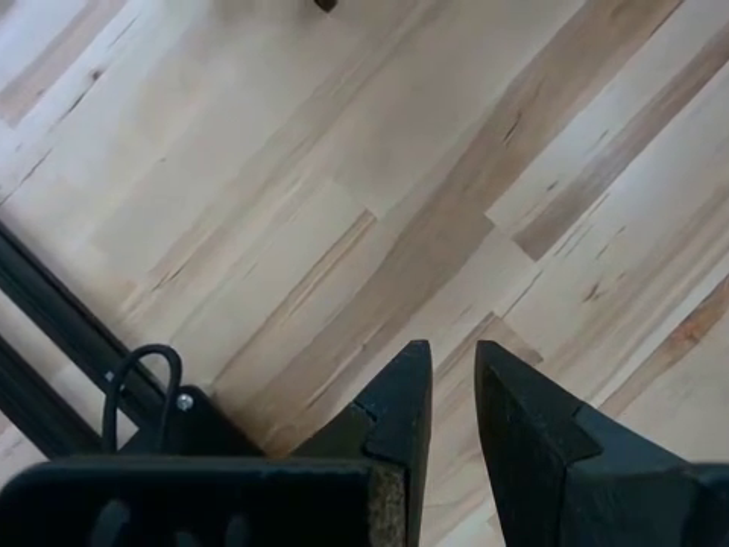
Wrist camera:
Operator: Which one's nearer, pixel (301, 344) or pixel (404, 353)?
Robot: pixel (404, 353)
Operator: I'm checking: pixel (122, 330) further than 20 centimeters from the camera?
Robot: yep
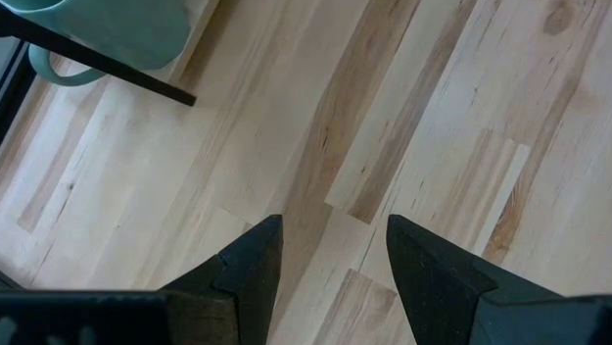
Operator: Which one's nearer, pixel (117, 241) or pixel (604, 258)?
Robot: pixel (604, 258)
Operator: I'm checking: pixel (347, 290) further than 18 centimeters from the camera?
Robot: yep
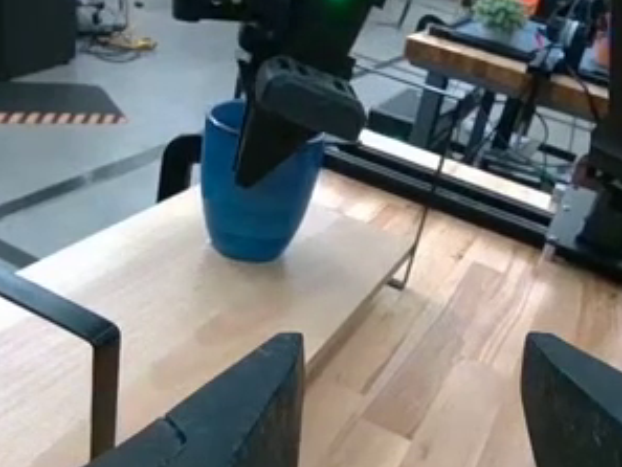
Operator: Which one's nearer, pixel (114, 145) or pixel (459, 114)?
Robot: pixel (459, 114)
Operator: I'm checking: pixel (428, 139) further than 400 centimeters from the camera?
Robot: nope
